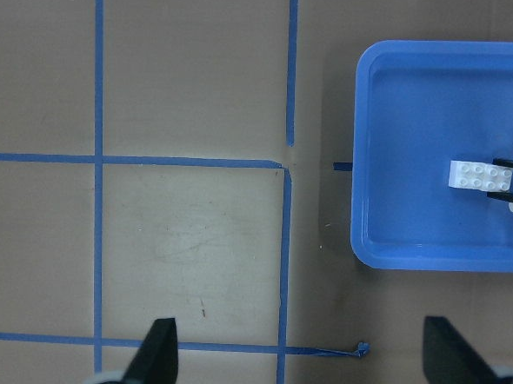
**What's the left-right separation from the fingertips to the blue tray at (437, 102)?**
Right 7.4 in

**How far does the arm still need to advance before the fingertips are even with the blue tray?**
Approximately 13.7 in

